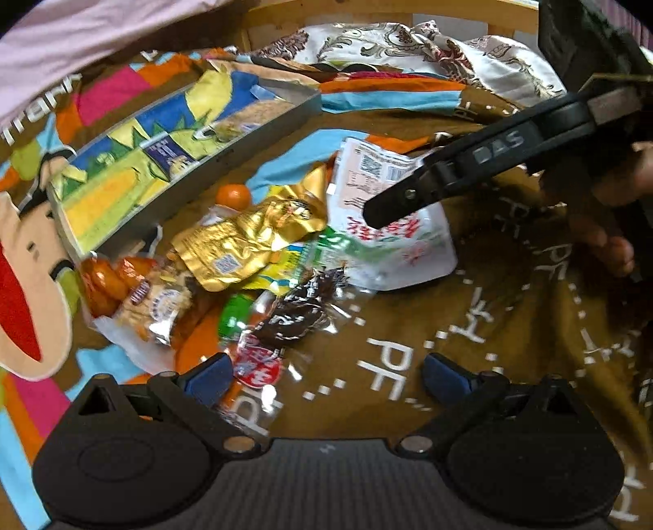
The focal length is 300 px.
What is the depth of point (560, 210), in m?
0.178
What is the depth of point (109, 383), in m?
0.075
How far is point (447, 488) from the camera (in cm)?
4.4
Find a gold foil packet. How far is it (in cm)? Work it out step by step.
Pixel: (223, 252)
Opposite edges: (188, 268), (325, 200)
Size in pixels = √((325 - 188)² + (268 - 200)²) = 153 px
True size ≈ 9.4 cm
Distance from the camera = focal length × true size / size in pixels = 300 × 9.4 / 153 = 18.4 cm
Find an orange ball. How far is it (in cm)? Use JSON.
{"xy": [232, 195], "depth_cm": 23.9}
